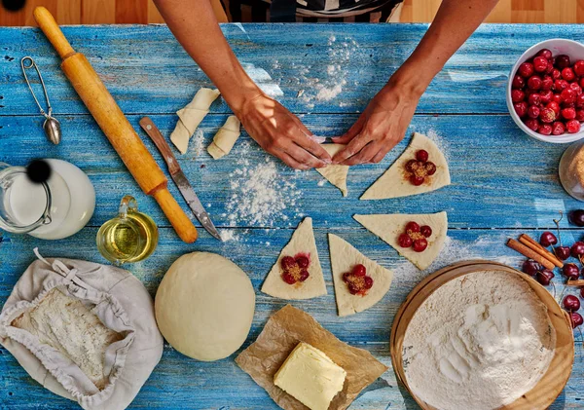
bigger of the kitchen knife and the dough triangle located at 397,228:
kitchen knife
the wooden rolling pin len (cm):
42.2
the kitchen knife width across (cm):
1.8
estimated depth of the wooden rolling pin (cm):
107.1
